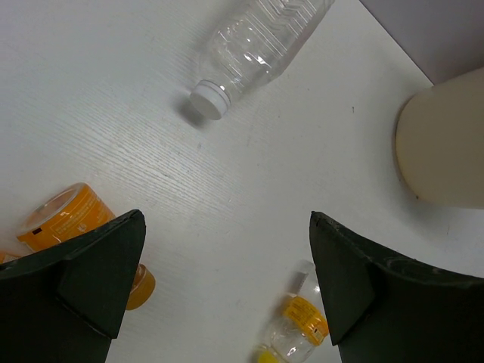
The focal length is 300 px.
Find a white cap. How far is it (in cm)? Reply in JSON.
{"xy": [209, 98], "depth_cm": 28.8}
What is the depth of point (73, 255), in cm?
8.8
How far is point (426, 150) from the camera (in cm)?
44.0
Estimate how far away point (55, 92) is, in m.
0.28
